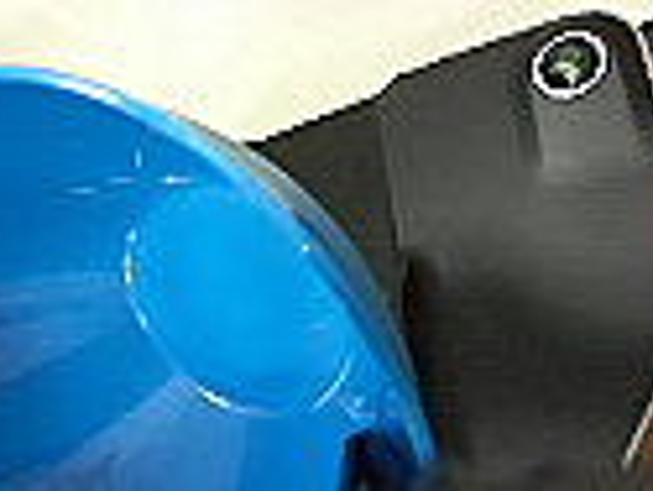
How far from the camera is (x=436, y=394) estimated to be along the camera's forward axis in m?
0.42

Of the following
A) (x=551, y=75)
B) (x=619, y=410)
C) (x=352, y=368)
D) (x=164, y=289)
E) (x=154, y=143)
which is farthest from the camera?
(x=551, y=75)

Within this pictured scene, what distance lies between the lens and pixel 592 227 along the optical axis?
1.272 feet

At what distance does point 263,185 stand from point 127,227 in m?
0.10

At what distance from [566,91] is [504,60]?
6.4 centimetres

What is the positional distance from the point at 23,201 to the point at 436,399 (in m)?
0.36

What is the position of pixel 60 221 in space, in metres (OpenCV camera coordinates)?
(-0.095, -0.008, 0.166)

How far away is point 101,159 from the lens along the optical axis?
14.6cm

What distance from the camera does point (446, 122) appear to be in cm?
45.1

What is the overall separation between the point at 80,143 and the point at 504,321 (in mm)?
362

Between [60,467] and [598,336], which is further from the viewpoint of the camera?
[598,336]

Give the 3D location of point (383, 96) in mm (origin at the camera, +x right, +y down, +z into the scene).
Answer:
(59, -153, 486)

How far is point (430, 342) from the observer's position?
0.43 m

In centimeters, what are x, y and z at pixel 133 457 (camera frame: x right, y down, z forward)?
(-7.4, 8.1, 17.8)

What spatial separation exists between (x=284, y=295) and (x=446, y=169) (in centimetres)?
31.7

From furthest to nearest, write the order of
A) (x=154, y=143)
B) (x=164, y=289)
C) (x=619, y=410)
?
(x=619, y=410) → (x=164, y=289) → (x=154, y=143)

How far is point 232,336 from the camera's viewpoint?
183 millimetres

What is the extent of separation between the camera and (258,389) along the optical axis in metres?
0.18

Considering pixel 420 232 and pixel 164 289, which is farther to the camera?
pixel 420 232

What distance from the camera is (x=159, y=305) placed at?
0.623 feet

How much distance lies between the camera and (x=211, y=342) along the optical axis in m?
0.19

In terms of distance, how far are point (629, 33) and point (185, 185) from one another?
15.80 inches

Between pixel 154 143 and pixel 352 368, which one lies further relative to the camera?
pixel 352 368
